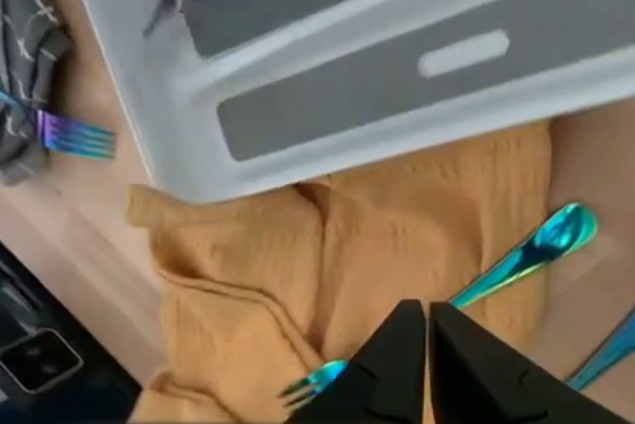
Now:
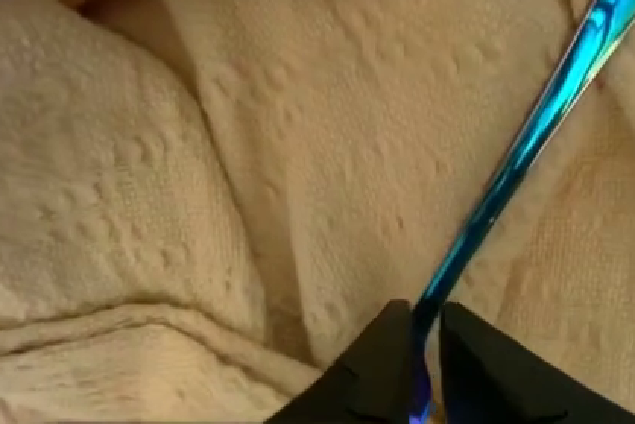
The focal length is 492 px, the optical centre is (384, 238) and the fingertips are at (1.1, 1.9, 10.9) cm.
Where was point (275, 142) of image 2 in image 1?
[347, 254]
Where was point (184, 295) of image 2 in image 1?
[280, 299]
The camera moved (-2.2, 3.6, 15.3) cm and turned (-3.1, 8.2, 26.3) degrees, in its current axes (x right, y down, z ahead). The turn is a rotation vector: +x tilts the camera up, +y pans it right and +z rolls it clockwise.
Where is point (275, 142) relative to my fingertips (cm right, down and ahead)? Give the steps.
Match in image 1: (347, 254)
Lens distortion: small
Without the rotation = (347, 254) rotated by (3.1, -8.2, -26.3) degrees = (283, 259)
Shift in y = 259 − 142 = 117 px
Pixels from centre = 259 − 238 = 21 px
Depth = (focal length × move down − pixels from centre × move ahead) / shift = (492 × 3.6 − 21 × 15.3) / 117 = (1771.2 − 321.3) / 117 = 1449.9 / 117 = 12.4 cm
Right of the camera = (x − centre x) × depth / focal length = (275 − 384) × 12.4 / 492 = -2.7 cm
Down from the camera = (y − centre y) × depth / focal length = (142 − 238) × 12.4 / 492 = -2.4 cm
Offset = (right, down, depth) − fingertips = (-2.7, -2.4, 12.4) − (1.1, 1.9, 10.9) = (-3.8, -4.3, 1.5) cm
Between the fingers? no
